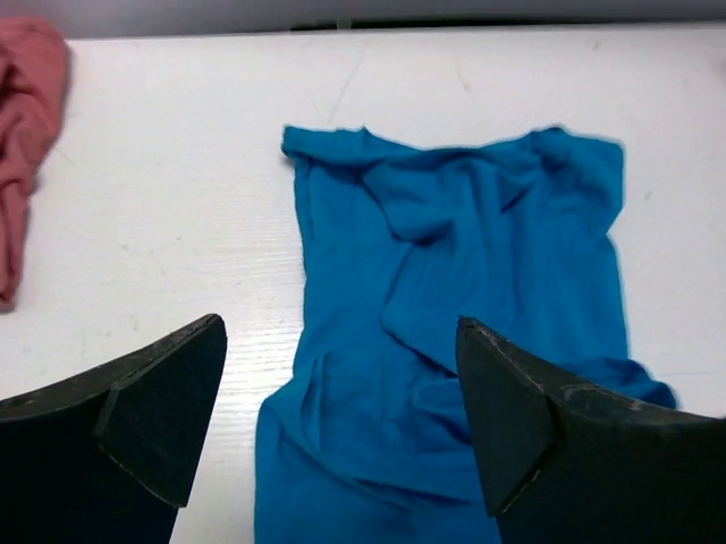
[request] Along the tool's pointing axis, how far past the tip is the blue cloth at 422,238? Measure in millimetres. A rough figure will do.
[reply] 122
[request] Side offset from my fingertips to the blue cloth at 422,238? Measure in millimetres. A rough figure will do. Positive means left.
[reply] -49
